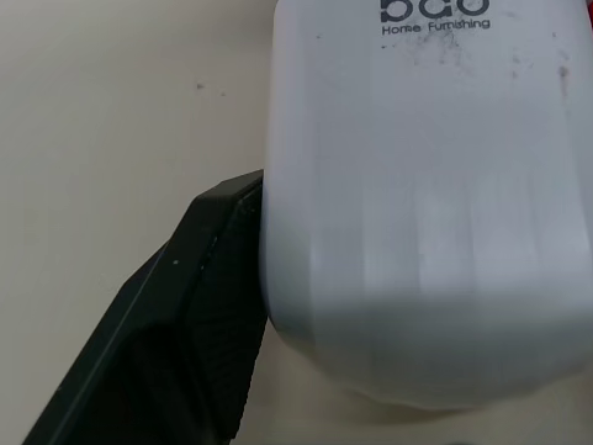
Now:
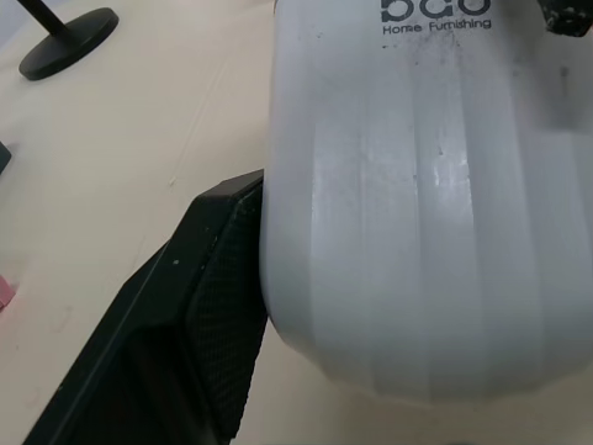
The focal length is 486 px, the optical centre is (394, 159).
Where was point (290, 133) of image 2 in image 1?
moved
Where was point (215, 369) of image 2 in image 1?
on the gripper
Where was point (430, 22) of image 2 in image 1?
moved
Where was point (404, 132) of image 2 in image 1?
moved
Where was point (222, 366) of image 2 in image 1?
on the gripper
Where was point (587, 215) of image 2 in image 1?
moved
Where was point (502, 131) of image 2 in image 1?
moved
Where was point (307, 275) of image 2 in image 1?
moved
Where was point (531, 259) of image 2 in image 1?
moved
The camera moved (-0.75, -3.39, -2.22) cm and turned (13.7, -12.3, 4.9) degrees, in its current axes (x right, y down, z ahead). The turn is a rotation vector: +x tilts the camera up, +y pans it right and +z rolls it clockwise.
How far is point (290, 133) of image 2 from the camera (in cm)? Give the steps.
In image 1: it moved, so can't triangulate
Depth by eye ≈ 7.7 cm
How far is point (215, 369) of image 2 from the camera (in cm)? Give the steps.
In image 1: it moves with the camera, so can't triangulate
Depth by eye ≈ 6.5 cm
